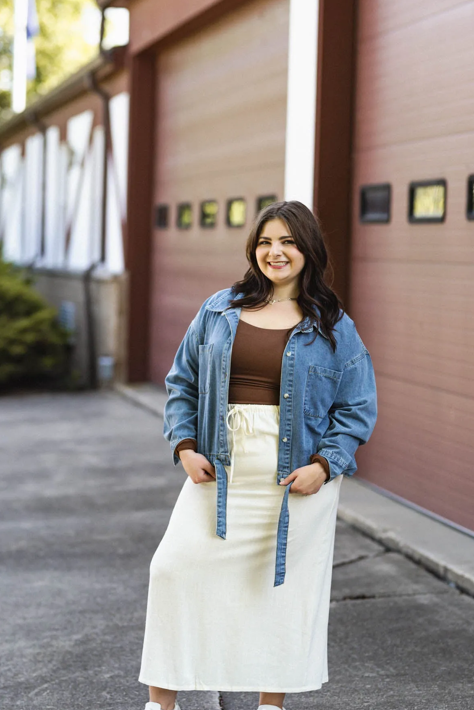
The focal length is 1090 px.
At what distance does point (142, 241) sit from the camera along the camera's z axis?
12742mm

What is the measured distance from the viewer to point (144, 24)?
476 inches

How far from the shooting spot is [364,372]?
11.5ft

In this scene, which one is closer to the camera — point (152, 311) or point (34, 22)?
point (152, 311)

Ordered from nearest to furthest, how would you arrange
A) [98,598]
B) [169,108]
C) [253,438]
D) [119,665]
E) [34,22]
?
1. [253,438]
2. [119,665]
3. [98,598]
4. [169,108]
5. [34,22]

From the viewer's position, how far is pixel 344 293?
25.2 feet

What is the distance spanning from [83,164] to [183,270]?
4.45m

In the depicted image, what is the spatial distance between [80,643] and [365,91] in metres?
4.44

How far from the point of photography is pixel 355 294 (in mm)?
7609

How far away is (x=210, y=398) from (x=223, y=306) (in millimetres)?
305

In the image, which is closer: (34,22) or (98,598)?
(98,598)

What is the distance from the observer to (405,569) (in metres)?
5.56

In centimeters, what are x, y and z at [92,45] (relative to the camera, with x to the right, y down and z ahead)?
(-451, -963, 3394)

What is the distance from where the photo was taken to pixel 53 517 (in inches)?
265

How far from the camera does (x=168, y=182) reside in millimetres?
12200

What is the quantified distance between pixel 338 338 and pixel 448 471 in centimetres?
309

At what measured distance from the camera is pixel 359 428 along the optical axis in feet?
11.3

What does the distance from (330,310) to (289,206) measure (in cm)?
35

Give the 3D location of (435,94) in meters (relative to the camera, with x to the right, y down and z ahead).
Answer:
(1.18, -1.56, 6.52)

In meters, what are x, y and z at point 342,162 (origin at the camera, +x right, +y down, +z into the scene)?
(0.73, -1.34, 7.61)

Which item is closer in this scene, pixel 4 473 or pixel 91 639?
pixel 91 639

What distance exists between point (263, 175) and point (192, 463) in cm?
621

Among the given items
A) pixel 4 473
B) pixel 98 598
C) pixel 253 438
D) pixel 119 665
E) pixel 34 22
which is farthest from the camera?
pixel 34 22
